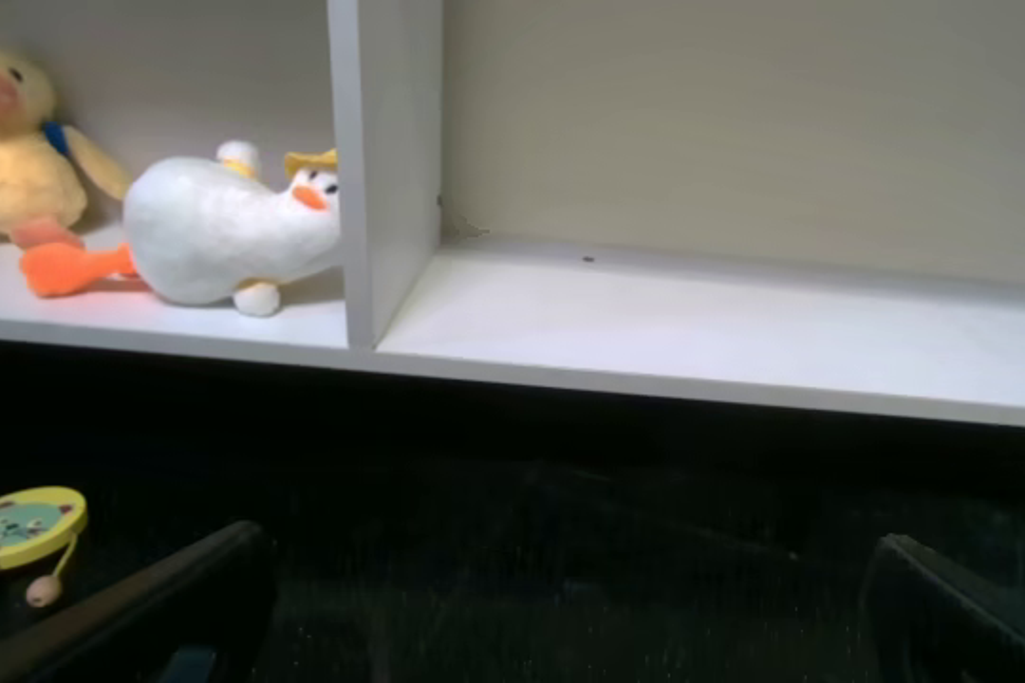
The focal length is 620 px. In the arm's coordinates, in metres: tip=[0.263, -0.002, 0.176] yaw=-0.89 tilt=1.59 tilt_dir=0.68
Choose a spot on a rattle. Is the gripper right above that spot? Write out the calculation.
Rattle: pixel (27, 524)
Going straight down, the gripper lands: below the picture
Error right in the picture ≈ -0.244 m
Error up in the picture ≈ 0.136 m
Picture right, in the arm's axes = (cos(yaw), sin(yaw)) = (cos(-0.89), sin(-0.89)) = (0.629, -0.777)
Picture up, in the arm's axes = (-sin(yaw), cos(yaw)) = (0.777, 0.629)
Move = error right × picture right + error up × picture up = -0.244 × (0.629, -0.777) + 0.136 × (0.777, 0.629) = (-0.048, 0.275) m
Goal = tip + move = (0.263, -0.002) + (-0.048, 0.275) = (0.215, 0.273) m
Length of the move = √((-0.048)² + 0.275²) = 0.279 m
Lined up (within 0.02 m)? 0.279 ≥ 0.02, so no
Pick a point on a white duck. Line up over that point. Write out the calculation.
White duck: pixel (228, 238)
Going straight down, the gripper lands: below the picture
Error right in the picture ≈ -0.170 m
Error up in the picture ≈ 0.215 m
Picture right, in the arm's axes = (cos(yaw), sin(yaw)) = (cos(-0.89), sin(-0.89)) = (0.629, -0.777)
Picture up, in the arm's axes = (-sin(yaw), cos(yaw)) = (0.777, 0.629)
Move = error right × picture right + error up × picture up = -0.170 × (0.629, -0.777) + 0.215 × (0.777, 0.629) = (0.060, 0.267) m
Goal = tip + move = (0.263, -0.002) + (0.060, 0.267) = (0.323, 0.265) m
Length of the move = √(0.060² + 0.267²) = 0.274 m
Already lined up (within 0.02 m)? 0.274 ≥ 0.02, so no
